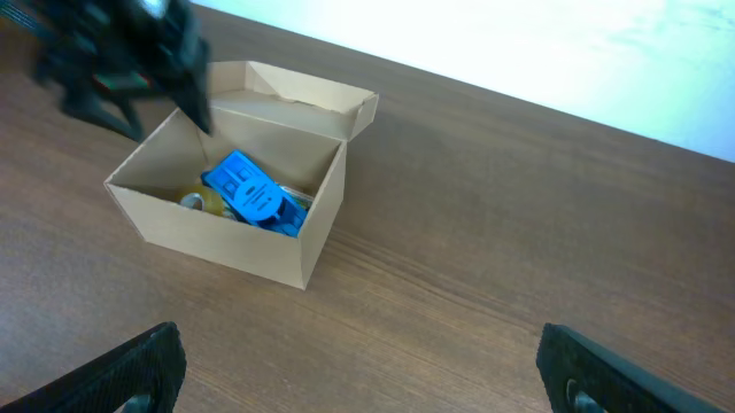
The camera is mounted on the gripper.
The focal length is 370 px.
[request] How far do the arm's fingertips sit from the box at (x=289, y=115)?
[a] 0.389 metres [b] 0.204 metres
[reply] a
